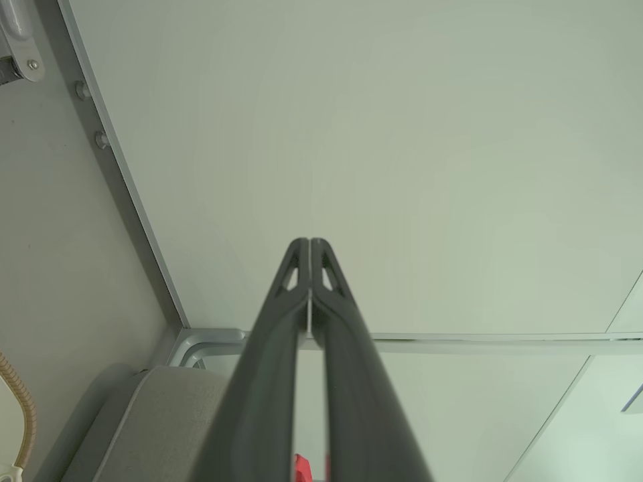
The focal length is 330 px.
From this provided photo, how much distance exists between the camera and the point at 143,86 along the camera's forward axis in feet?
1.812

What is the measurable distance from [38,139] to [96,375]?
489 millimetres

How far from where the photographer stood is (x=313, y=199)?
673 millimetres

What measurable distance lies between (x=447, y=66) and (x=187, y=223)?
0.594m

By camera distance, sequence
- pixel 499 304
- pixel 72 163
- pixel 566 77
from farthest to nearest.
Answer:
pixel 499 304, pixel 72 163, pixel 566 77

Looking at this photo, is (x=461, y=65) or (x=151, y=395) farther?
(x=151, y=395)

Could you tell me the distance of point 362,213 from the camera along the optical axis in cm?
68.5

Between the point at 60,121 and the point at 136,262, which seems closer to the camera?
the point at 60,121

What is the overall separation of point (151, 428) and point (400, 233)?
61.3cm

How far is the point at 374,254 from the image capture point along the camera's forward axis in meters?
0.745

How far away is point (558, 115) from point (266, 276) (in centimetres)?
65.4

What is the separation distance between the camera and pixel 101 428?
22.89 inches

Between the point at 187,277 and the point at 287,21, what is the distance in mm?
616

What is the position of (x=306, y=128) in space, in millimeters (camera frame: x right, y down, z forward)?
(-26, -208, 590)

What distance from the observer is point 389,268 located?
76.5cm

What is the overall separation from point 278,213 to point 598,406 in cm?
112.4

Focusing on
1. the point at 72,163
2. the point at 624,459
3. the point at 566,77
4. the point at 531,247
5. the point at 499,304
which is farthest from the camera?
the point at 624,459

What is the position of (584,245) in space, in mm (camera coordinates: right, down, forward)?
(540, 8, 683)

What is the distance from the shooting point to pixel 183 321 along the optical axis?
908 millimetres

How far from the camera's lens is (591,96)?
1.705 feet

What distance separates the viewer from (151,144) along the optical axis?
24.14 inches

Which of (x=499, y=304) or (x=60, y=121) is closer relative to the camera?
(x=60, y=121)

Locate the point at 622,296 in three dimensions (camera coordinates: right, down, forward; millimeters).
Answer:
(691, 129, 762)
